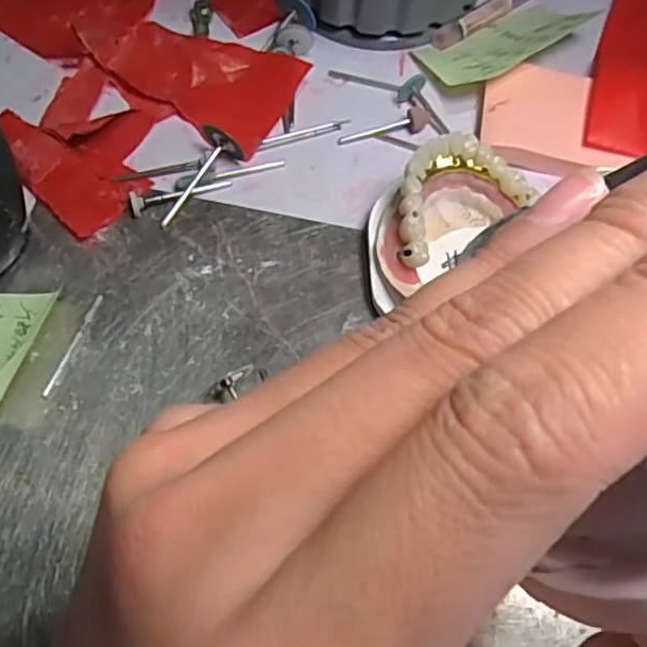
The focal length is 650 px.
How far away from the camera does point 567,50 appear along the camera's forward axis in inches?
12.49

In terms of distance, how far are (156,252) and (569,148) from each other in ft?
0.584

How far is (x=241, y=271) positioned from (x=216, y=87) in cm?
9.7

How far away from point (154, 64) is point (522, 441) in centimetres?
28.3

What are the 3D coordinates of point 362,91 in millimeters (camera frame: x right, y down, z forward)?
(18, -108, 304)

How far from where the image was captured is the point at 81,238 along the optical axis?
25.8 centimetres

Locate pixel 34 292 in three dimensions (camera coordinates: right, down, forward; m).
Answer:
(-0.112, -0.012, 0.249)

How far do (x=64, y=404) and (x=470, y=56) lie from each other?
236mm

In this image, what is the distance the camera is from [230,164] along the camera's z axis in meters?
0.280

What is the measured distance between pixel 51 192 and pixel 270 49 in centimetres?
12.0

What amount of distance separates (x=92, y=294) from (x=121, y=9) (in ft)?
0.514

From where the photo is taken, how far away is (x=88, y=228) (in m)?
0.260

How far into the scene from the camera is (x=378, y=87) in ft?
0.999

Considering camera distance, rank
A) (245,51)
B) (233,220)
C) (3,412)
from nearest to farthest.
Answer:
(3,412), (233,220), (245,51)

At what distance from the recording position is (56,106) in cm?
29.4

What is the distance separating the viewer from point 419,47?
31.6 cm

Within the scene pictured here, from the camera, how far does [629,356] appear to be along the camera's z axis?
6.6 cm

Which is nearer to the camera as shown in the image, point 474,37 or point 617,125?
point 617,125

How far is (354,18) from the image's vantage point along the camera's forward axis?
0.988 feet

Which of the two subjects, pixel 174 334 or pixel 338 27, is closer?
pixel 174 334

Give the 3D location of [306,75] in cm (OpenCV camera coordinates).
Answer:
(-0.8, -11.6, 30.4)

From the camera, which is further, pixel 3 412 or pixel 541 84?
pixel 541 84

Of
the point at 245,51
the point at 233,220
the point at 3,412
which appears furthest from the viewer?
the point at 245,51
